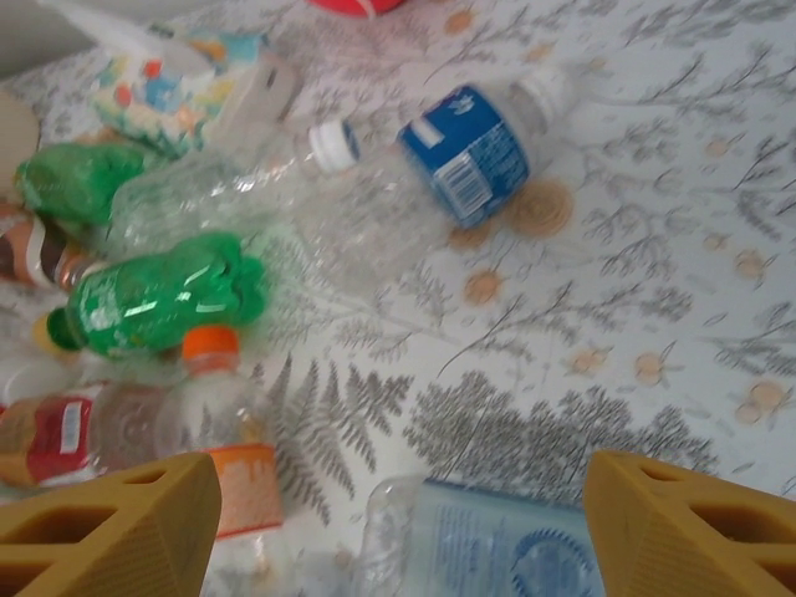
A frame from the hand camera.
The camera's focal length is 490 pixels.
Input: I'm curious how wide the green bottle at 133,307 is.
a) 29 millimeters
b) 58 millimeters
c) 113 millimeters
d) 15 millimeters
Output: b
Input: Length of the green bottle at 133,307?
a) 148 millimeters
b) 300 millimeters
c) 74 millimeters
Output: a
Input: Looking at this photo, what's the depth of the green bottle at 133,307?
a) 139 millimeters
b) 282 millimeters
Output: b
